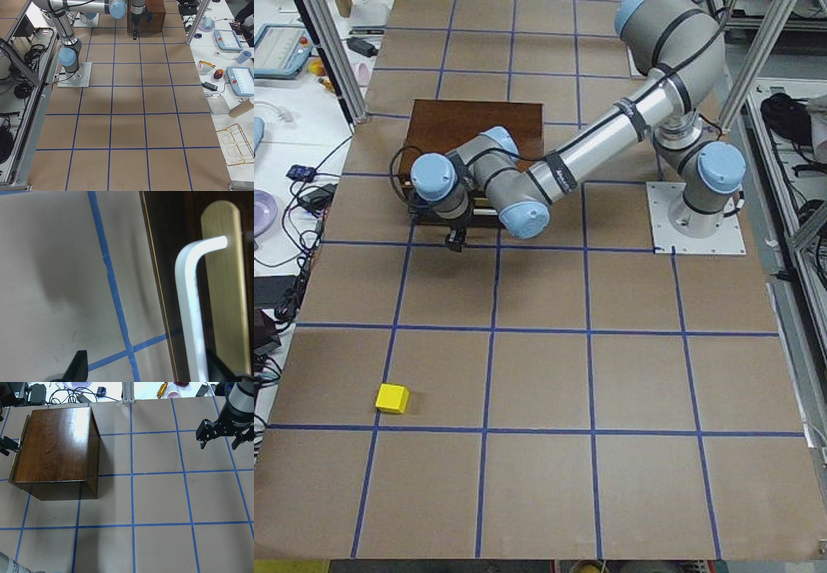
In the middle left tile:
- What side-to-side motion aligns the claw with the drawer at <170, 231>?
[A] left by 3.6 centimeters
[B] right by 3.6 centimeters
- [B]
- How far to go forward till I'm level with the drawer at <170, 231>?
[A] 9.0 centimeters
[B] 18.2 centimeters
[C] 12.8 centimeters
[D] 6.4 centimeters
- [D]
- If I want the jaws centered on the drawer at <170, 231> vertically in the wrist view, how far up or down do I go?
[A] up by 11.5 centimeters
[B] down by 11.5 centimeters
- [A]
